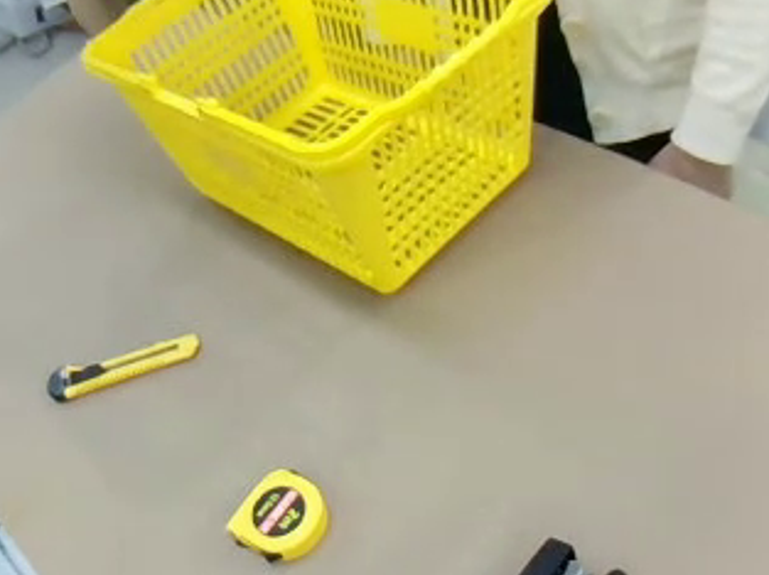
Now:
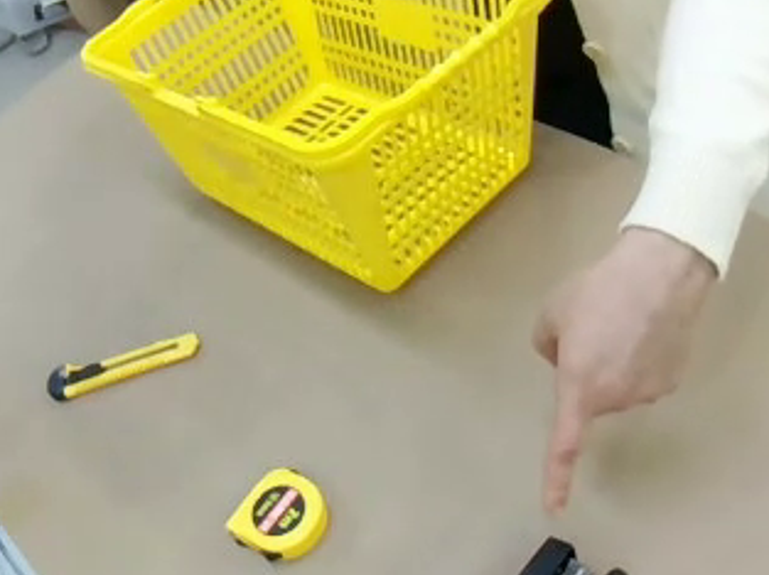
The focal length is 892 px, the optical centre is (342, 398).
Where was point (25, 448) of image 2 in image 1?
[26, 449]
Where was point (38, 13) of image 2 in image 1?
[39, 15]
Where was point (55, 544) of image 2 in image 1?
[55, 545]
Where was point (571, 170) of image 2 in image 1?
[570, 172]
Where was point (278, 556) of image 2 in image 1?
[278, 557]
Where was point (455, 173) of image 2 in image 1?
[455, 174]
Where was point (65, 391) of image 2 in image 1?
[65, 392]
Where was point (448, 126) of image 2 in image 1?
[448, 128]
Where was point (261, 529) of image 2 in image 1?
[261, 530]
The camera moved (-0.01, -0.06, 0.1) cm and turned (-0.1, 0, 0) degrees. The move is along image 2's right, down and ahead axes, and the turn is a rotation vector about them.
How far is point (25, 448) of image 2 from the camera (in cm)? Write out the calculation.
In image 1: (26, 449)
Lens distortion: too large to triangulate
Estimated depth ≈ 74.2 cm
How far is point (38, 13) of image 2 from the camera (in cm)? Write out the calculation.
In image 1: (39, 15)
Lens distortion: too large to triangulate
Estimated depth ≈ 321.8 cm
